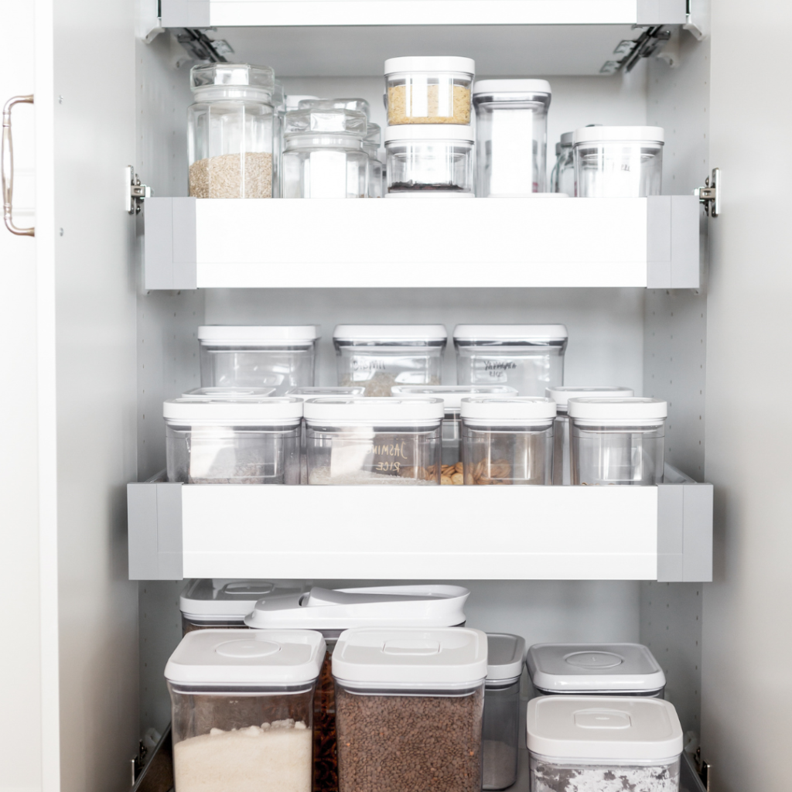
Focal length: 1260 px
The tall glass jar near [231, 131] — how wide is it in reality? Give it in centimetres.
I'd estimate 9.9 centimetres.
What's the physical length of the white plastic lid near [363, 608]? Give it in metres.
Roughly 0.247 metres.
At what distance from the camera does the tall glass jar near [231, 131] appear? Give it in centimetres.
Around 147.9 centimetres.
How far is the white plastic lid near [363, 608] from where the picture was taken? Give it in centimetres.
Somewhere near 143.9 centimetres.
